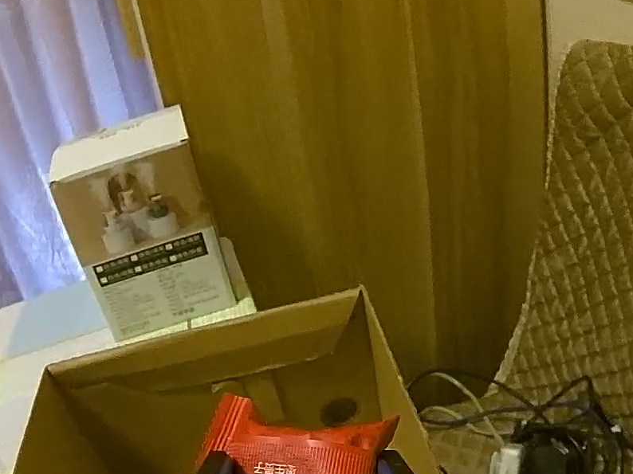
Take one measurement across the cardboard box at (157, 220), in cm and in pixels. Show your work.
True size: about 13.1 cm
Opposite edges: (73, 247), (207, 205)
Size in the image = sqrt((207 - 73)^2 + (247 - 205)^2) = 140 px
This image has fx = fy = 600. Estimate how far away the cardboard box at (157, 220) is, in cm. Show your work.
Depth = focal length * true size / size in the image = 600 * 13.1 / 140 = 56.1 cm
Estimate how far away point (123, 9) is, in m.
0.88
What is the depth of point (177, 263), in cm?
56.0
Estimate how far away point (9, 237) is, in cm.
150.0
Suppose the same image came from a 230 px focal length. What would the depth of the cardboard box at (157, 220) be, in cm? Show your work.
Depth = focal length * true size / size in the image = 230 * 13.1 / 140 = 21.5 cm
